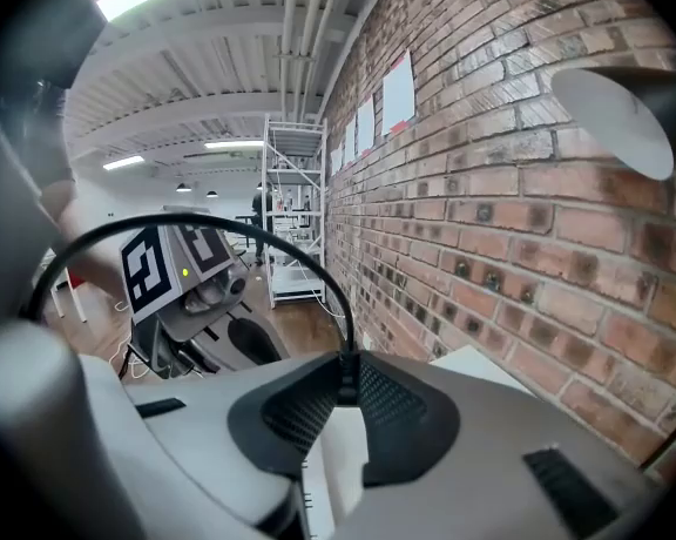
Tell me the distance from the viewpoint to point (448, 365).
A. 14.5 cm B. 28.2 cm
B. 28.2 cm
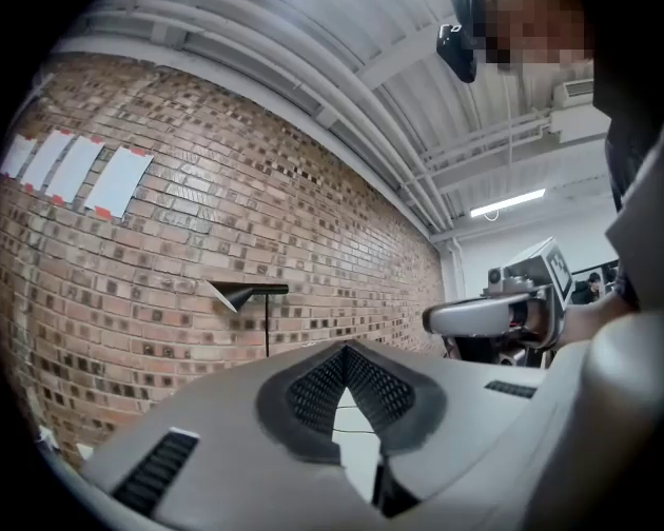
Tell me the distance from the viewpoint to point (465, 192).
A. 364.3 cm B. 199.7 cm
B. 199.7 cm
